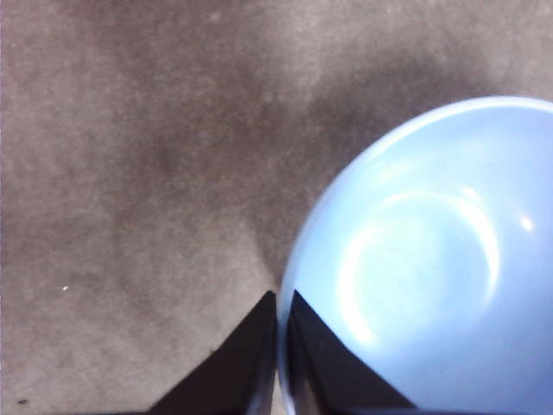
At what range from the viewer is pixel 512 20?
175 millimetres

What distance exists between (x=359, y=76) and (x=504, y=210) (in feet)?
0.26

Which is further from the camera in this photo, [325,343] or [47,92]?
[47,92]

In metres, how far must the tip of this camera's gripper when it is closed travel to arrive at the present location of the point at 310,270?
0.03

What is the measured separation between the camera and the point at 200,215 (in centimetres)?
15.9

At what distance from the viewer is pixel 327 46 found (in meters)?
0.16

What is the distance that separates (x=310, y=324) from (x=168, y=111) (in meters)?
0.10

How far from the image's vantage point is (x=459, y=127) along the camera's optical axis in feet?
0.42

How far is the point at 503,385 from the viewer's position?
0.15 meters

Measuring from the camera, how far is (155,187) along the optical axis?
0.16 m

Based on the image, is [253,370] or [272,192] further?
[272,192]

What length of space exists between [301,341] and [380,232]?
3.36 inches

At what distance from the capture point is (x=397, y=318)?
0.17 m

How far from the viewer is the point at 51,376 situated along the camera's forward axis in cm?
15.4

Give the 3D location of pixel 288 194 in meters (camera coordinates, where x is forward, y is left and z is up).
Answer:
(0.164, -0.002, 0.006)

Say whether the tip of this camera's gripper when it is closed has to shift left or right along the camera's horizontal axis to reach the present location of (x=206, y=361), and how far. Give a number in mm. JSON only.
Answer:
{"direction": "left", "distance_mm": 17}

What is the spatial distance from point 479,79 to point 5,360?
226 mm

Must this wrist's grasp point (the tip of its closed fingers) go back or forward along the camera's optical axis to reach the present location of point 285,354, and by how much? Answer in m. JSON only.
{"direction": "back", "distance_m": 0.019}

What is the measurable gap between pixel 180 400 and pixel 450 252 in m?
0.13

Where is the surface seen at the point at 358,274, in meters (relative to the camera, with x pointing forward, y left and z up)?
(0.164, -0.031, -0.028)

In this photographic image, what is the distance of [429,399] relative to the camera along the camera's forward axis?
6.09 inches

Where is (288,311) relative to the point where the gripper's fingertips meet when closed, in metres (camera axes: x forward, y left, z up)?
(-0.018, 0.000, 0.002)

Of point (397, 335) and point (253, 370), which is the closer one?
point (253, 370)

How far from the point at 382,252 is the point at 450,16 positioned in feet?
0.35

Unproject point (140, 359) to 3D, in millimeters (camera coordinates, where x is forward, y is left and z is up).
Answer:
(158, 57, -61)
